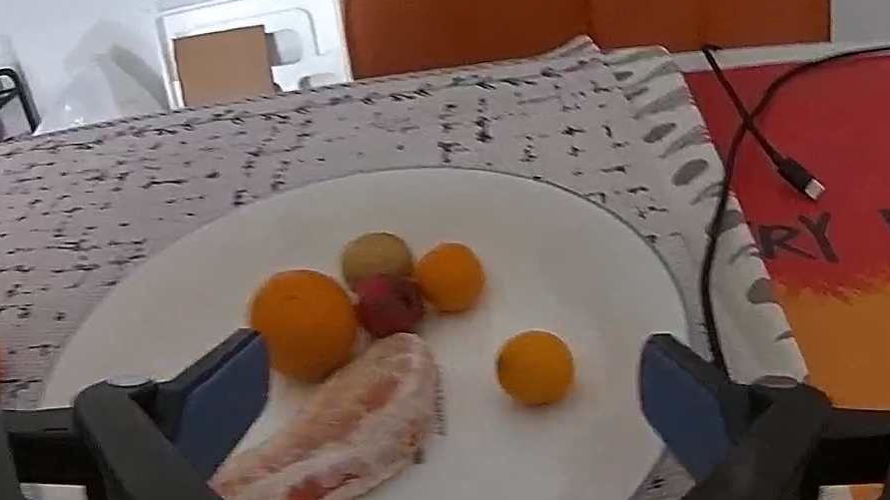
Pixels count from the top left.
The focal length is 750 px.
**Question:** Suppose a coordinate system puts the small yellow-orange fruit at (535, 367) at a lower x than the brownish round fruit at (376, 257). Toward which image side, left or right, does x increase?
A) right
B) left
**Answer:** B

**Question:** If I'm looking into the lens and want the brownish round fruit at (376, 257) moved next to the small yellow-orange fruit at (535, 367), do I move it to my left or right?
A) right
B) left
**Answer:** B

